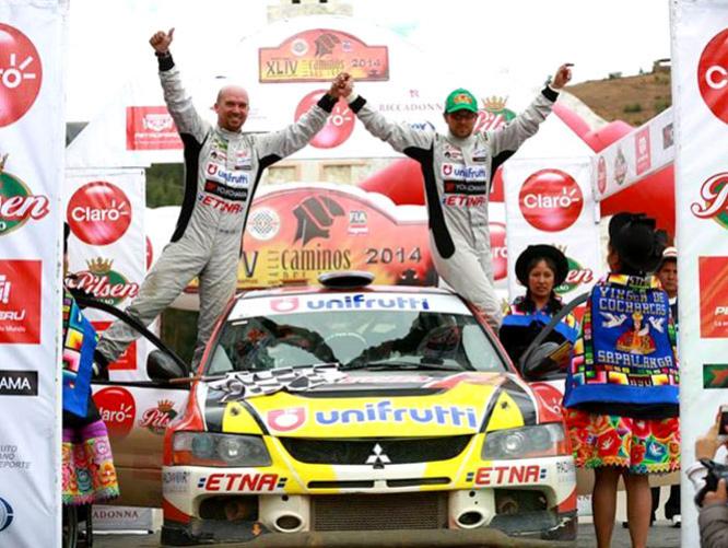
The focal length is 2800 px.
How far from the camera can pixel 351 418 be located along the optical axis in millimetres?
12305

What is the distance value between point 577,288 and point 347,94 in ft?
36.2

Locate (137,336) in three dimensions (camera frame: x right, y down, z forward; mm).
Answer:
(-1417, 389, 17469)

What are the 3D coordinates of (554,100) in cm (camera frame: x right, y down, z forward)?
(126, -115, 1848)

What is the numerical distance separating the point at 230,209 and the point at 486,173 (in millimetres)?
1741

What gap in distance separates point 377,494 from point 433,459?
0.30m

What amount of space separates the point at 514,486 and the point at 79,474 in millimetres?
3555

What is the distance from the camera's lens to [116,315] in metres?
16.5

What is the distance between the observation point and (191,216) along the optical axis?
1794 cm

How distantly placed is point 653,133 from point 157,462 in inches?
384

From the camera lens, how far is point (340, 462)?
12125 mm

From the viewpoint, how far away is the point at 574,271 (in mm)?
28484

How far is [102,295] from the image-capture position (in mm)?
26344

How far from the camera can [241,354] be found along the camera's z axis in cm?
1441

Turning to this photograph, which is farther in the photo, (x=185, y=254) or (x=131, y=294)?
(x=131, y=294)

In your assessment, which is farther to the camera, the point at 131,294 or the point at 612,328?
the point at 131,294

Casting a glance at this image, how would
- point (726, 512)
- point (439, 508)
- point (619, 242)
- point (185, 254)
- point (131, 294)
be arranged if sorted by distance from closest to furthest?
1. point (726, 512)
2. point (439, 508)
3. point (619, 242)
4. point (185, 254)
5. point (131, 294)

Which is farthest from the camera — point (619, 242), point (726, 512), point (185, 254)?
point (185, 254)

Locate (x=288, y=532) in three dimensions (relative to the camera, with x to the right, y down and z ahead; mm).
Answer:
(-324, 1102, 11945)

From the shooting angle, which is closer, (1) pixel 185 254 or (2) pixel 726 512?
(2) pixel 726 512

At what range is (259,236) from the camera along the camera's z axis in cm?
3553

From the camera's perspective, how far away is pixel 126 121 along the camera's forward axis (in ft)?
91.8

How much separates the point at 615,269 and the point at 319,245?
21.1 metres
